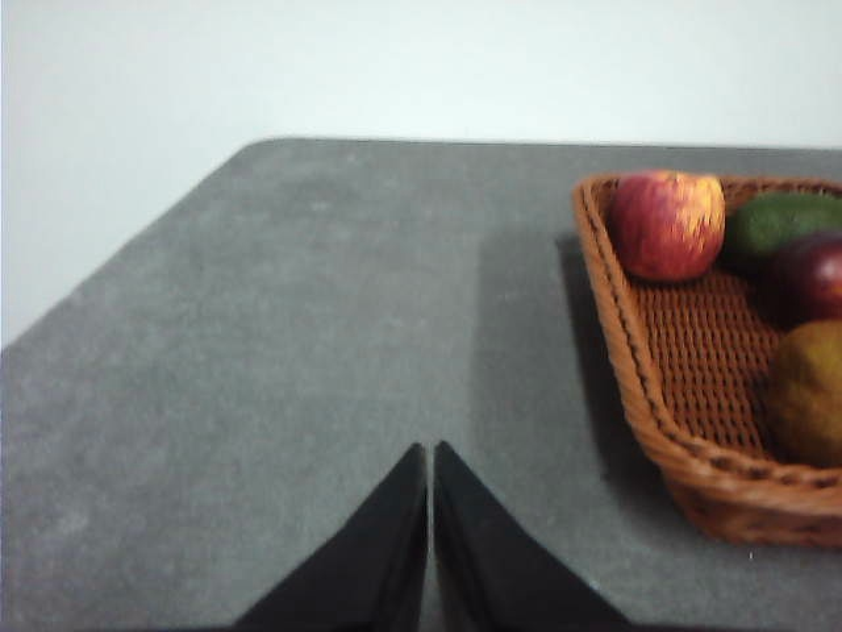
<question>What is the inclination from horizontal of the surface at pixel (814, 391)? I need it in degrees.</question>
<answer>54 deg</answer>
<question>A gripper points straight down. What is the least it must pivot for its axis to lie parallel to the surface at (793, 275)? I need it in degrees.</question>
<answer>17 deg</answer>
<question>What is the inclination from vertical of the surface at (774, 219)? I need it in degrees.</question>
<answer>54 deg</answer>
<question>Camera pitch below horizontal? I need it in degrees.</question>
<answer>33 deg</answer>
